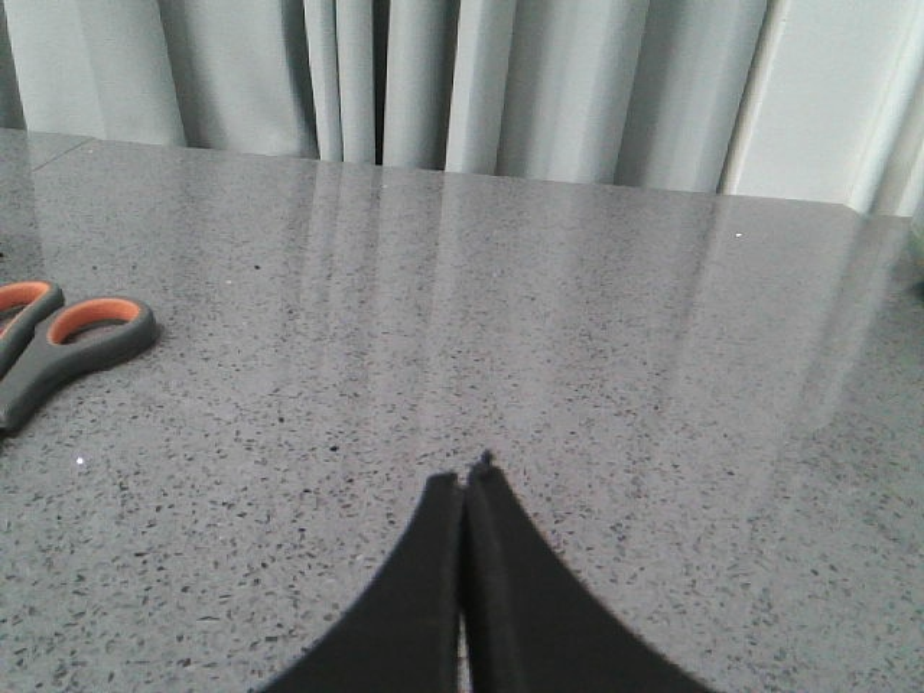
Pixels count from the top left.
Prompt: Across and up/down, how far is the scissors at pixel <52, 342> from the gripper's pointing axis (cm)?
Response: Left 16.3 centimetres, down 3.3 centimetres.

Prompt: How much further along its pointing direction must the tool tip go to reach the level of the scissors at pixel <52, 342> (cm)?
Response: 16.7 centimetres.

